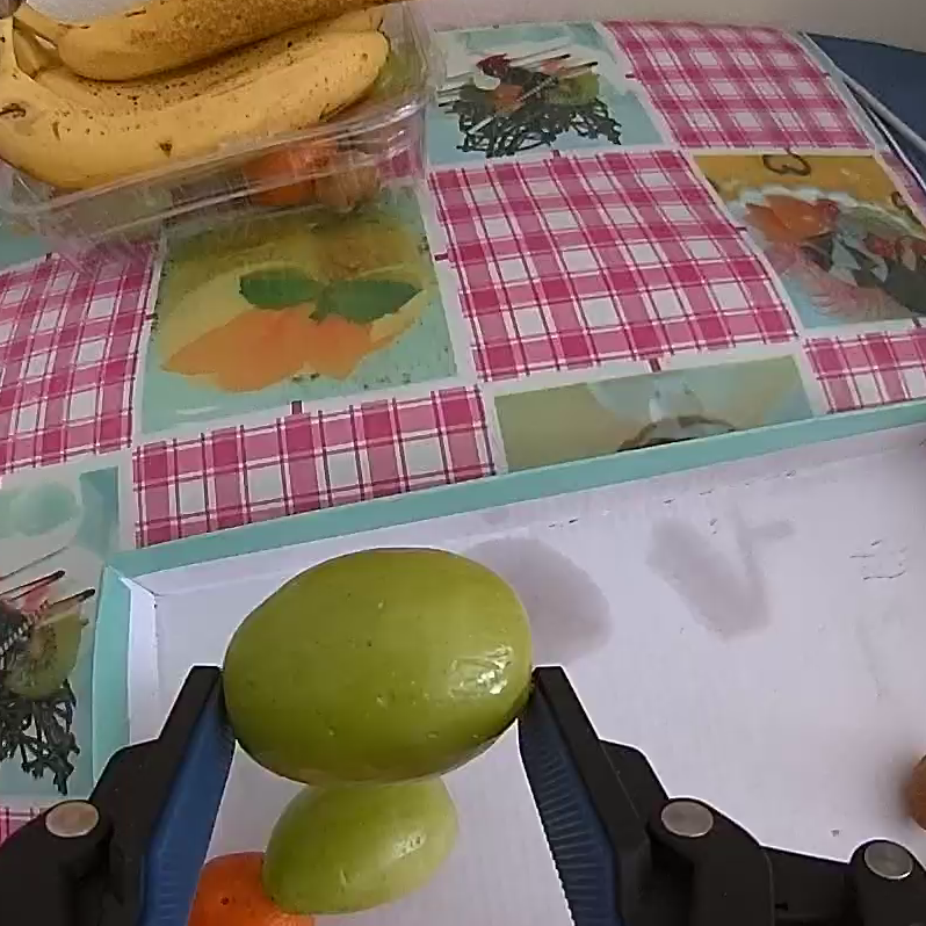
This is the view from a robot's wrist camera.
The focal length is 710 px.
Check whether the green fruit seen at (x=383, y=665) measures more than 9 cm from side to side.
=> no
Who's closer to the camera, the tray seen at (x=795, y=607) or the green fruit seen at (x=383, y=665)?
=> green fruit
